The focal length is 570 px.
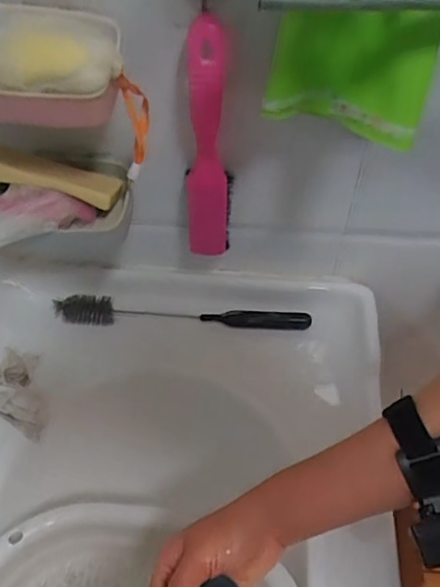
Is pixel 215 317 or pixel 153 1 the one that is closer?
pixel 153 1

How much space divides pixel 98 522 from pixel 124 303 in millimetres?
249

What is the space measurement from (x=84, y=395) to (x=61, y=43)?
358 mm

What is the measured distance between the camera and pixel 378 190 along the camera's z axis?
22.33 inches

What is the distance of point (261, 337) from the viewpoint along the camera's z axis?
0.647 m

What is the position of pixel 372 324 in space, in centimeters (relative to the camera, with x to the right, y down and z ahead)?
(16.7, 3.4, 63.1)

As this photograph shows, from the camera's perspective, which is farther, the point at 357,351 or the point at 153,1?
the point at 357,351

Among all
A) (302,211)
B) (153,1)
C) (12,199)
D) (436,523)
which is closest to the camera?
(436,523)

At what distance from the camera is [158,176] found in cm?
57.6

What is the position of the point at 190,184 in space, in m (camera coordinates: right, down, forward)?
(-0.027, -0.099, 0.523)

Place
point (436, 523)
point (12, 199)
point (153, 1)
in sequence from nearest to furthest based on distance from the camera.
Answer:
point (436, 523)
point (153, 1)
point (12, 199)

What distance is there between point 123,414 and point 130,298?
134 mm

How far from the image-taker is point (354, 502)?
39.6cm

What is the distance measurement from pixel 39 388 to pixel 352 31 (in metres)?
0.448

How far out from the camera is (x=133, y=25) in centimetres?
46.3

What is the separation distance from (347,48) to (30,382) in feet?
1.443

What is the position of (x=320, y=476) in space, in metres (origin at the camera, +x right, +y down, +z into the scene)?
(0.072, 0.132, 0.405)

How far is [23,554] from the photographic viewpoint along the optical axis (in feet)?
1.627

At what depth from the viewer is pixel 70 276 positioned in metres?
0.658

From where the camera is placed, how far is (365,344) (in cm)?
62.1

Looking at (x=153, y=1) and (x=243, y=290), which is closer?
(x=153, y=1)

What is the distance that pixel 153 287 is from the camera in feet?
2.177

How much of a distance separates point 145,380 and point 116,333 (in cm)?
6.7
